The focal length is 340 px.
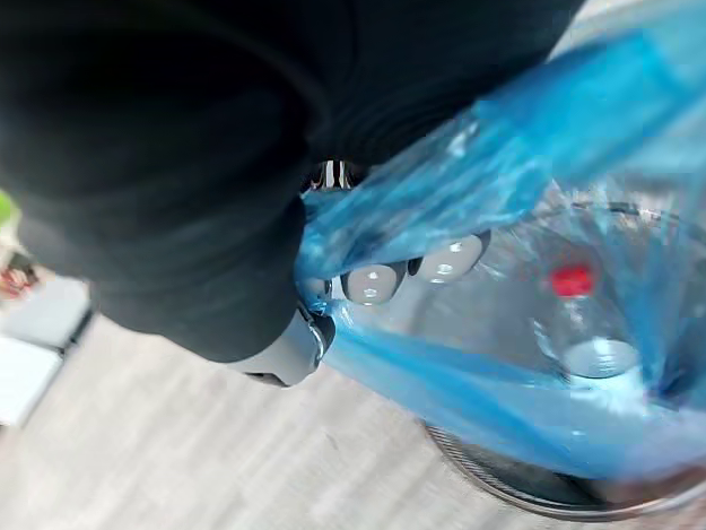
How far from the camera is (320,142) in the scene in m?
0.070

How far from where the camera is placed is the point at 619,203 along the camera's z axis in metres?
0.270

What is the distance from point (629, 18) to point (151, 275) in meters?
0.319

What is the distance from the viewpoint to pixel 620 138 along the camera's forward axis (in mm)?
155

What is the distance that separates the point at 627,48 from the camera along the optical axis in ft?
0.464

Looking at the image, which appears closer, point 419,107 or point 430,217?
point 419,107

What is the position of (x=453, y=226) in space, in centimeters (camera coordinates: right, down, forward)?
(2.7, -1.0, 9.4)

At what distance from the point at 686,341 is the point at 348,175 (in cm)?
18.9

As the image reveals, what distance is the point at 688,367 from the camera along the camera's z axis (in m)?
0.162

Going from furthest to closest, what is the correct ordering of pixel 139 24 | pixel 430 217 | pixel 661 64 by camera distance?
pixel 661 64
pixel 430 217
pixel 139 24

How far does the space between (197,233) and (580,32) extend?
0.306 m

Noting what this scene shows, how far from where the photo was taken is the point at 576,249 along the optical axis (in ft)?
0.647

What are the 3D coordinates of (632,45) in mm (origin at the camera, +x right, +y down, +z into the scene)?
(115, -91, 144)

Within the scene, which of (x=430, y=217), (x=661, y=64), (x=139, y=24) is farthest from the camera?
(x=661, y=64)

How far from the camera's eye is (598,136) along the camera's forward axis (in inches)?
5.15

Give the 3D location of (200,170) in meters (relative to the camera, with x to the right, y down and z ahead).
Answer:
(-0.021, -0.013, 0.048)

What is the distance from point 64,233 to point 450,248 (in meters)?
0.091

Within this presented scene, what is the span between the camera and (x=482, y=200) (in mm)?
88

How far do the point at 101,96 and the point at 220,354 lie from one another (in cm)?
6.6

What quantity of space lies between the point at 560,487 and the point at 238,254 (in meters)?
0.240

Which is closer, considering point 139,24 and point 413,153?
point 139,24

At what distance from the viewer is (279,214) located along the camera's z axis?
6.4 cm
